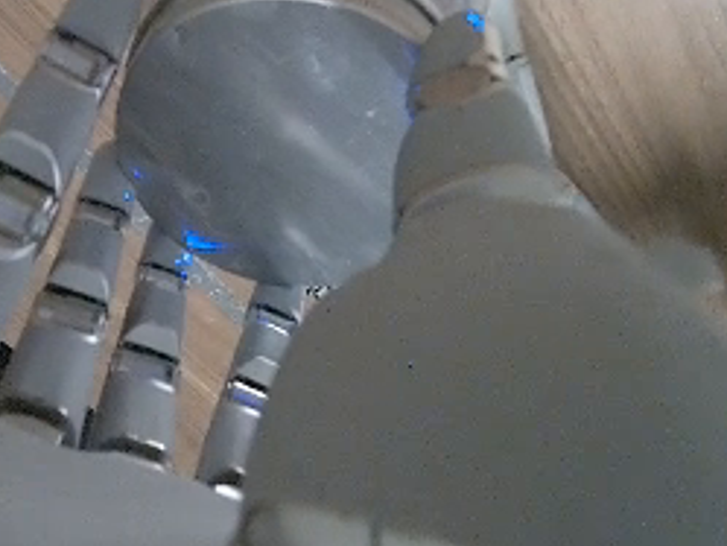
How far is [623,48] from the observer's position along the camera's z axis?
0.900ft

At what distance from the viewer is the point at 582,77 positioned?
0.934 feet

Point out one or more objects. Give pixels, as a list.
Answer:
- grey lid (284, 132)

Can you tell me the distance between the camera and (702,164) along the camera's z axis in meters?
0.308

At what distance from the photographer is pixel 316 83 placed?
130 mm

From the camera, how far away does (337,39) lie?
124 mm

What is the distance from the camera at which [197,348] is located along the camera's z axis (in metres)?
0.477

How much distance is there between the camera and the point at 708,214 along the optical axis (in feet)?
1.069
